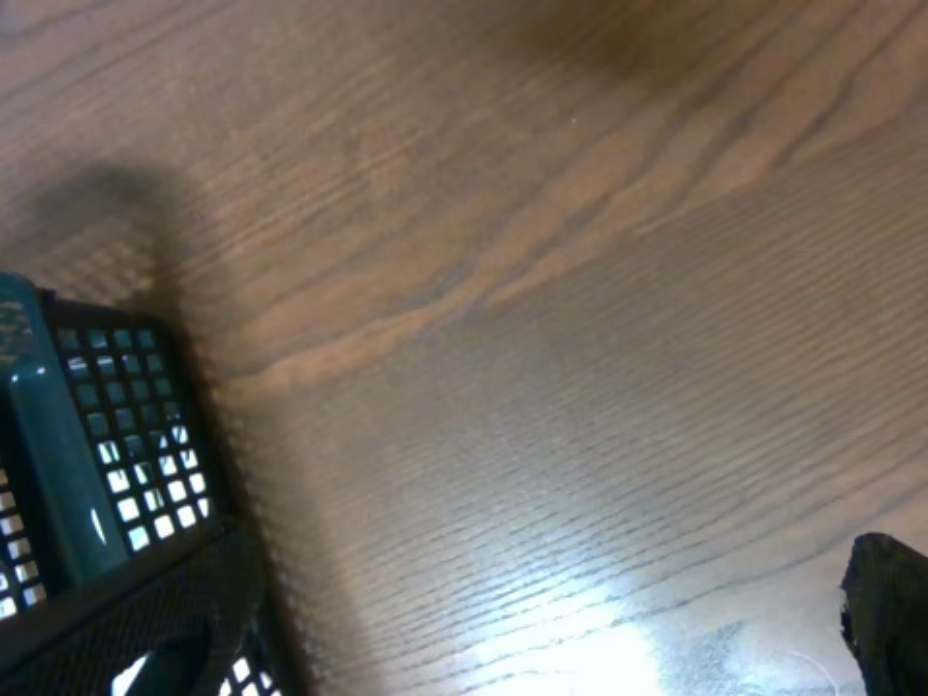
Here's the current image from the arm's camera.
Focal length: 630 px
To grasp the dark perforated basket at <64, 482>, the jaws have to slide left.
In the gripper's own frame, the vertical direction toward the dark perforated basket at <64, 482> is down.
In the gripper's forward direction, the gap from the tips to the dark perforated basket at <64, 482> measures 187 mm.
